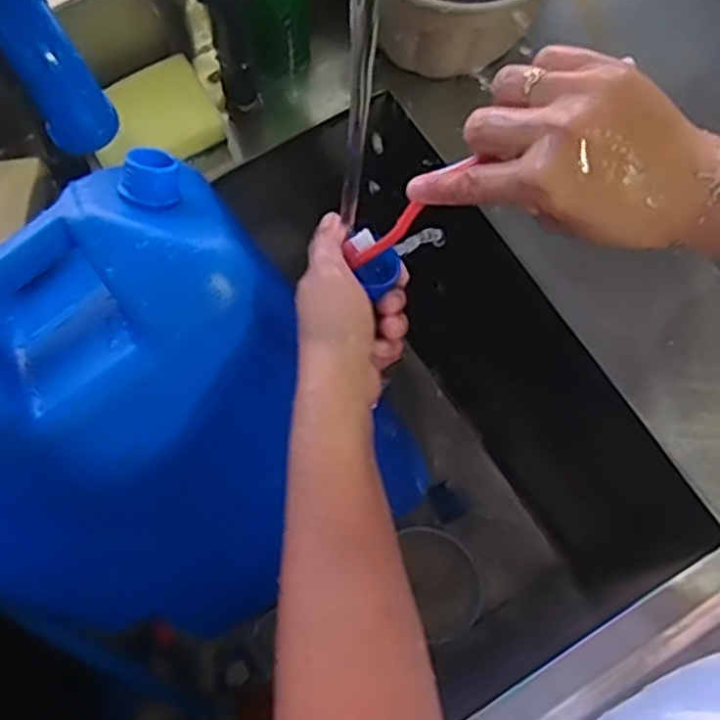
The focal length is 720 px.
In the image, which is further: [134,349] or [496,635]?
[496,635]

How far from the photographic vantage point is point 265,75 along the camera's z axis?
613 mm

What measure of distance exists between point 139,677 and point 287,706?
0.444 metres

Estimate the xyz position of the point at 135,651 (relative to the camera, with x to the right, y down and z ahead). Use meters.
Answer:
(-0.215, 0.279, 0.678)

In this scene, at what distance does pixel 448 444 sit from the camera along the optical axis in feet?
2.936

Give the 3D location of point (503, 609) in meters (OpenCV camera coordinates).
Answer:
(0.160, 0.282, 0.832)

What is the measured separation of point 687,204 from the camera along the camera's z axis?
1.143ft

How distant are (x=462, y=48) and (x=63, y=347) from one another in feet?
1.213

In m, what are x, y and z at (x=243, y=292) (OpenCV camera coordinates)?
(-0.073, -0.042, 0.444)

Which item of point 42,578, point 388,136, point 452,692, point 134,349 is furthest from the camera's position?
point 452,692

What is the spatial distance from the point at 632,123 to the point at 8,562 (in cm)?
48.2

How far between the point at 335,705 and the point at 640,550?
1.637ft

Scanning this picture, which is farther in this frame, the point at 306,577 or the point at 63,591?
the point at 63,591

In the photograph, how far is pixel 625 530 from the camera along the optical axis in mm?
740

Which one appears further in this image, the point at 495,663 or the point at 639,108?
the point at 495,663

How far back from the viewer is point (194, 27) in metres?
0.601

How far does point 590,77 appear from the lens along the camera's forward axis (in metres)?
0.335

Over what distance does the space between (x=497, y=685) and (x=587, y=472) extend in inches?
10.32

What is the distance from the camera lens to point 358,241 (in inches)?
16.79

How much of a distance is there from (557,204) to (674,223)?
58 millimetres

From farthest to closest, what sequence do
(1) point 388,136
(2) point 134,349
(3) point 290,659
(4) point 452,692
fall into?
(4) point 452,692
(1) point 388,136
(2) point 134,349
(3) point 290,659

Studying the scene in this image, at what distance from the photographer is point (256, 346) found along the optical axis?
46.5 centimetres

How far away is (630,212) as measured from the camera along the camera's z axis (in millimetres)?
352
